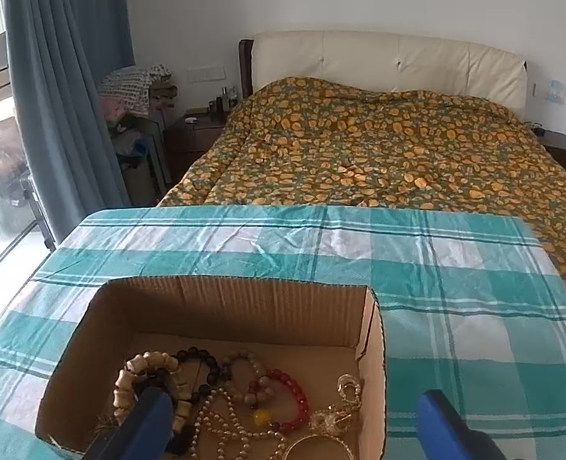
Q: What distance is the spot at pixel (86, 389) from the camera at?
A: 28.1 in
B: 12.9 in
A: B: 12.9 in
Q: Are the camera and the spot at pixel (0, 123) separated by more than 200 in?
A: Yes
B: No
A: B: No
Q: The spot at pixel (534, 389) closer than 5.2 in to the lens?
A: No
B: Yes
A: A: No
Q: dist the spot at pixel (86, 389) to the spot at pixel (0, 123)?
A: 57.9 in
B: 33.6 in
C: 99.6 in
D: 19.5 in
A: C: 99.6 in
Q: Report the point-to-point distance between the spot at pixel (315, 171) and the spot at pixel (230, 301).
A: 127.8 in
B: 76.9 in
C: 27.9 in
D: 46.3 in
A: D: 46.3 in
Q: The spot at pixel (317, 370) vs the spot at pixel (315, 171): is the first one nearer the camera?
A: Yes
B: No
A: A: Yes
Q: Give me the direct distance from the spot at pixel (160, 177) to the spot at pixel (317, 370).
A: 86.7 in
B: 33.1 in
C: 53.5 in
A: A: 86.7 in
